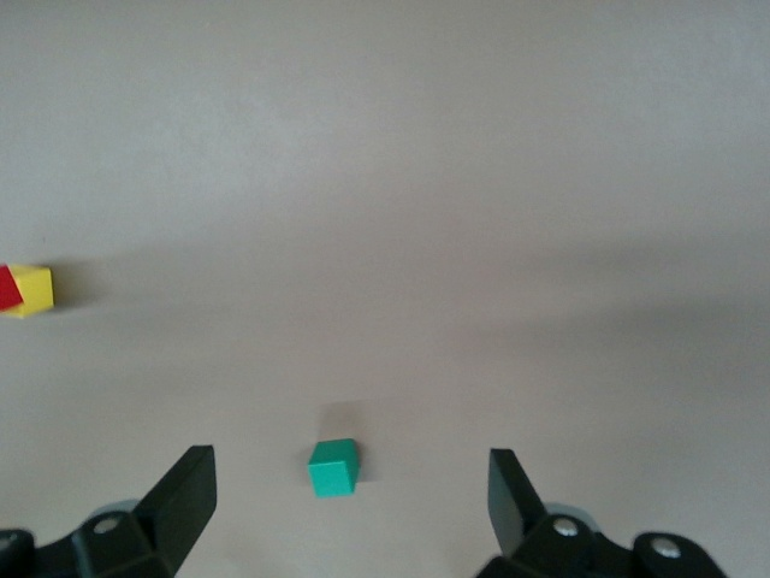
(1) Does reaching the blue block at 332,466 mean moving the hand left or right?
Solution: left
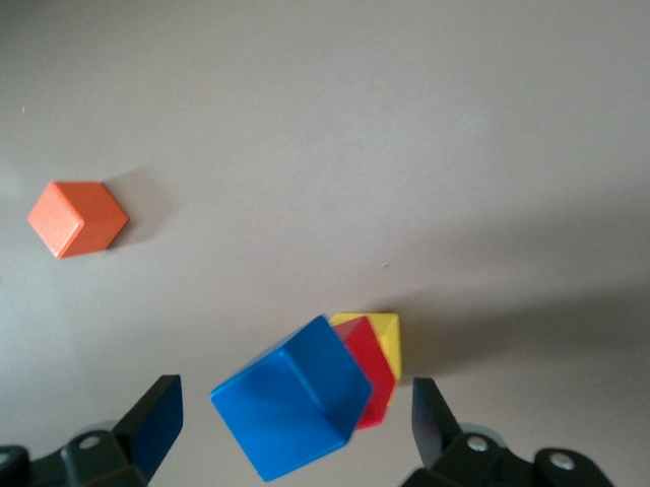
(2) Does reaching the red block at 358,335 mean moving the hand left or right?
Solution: right
